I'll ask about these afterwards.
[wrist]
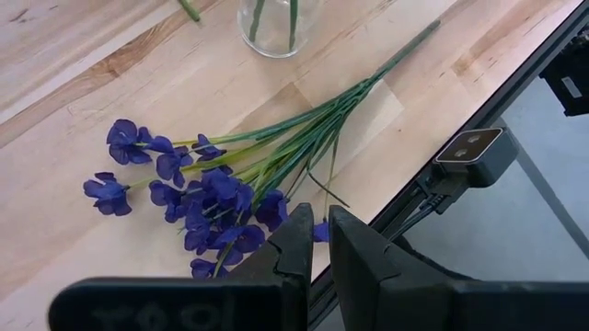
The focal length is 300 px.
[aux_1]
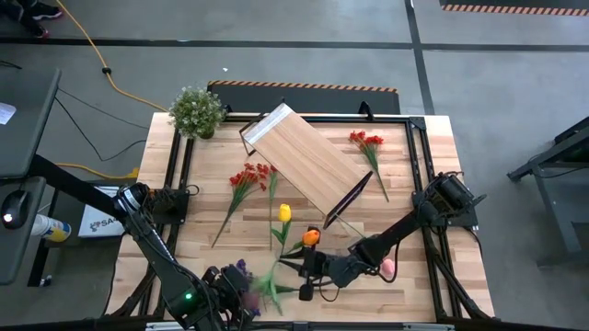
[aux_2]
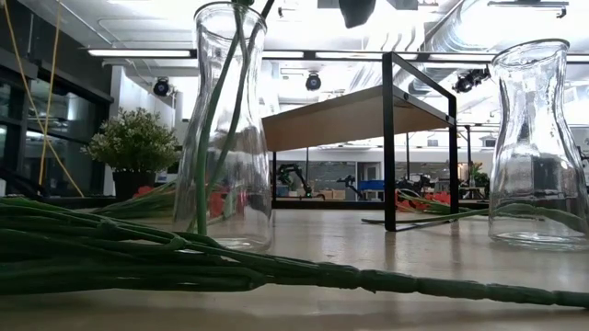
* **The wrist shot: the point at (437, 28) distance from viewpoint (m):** 0.29
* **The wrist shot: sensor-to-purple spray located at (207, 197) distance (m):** 0.17
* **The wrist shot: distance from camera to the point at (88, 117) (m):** 0.20
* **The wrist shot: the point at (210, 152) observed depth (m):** 0.20
